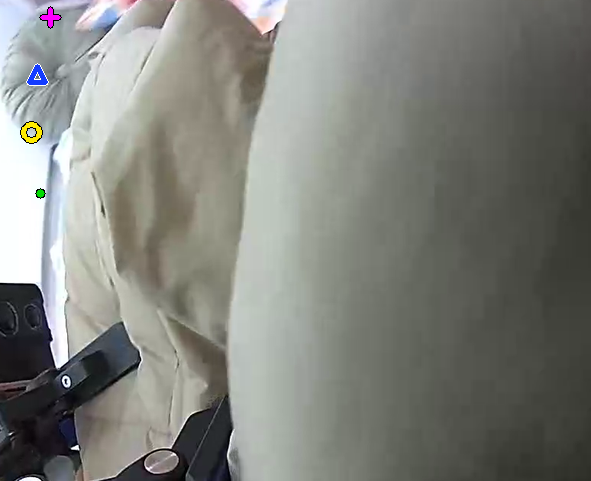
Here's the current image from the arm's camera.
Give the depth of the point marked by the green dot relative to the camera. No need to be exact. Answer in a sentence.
That's 42 inches.
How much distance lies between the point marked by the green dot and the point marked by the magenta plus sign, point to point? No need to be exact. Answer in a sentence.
The distance is about 17 inches.
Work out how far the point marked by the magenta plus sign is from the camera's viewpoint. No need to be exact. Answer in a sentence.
Its depth is about 38 inches.
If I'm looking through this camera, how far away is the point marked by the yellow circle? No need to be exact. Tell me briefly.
About 41 inches.
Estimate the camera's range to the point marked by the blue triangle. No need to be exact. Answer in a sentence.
The depth is 39 inches.
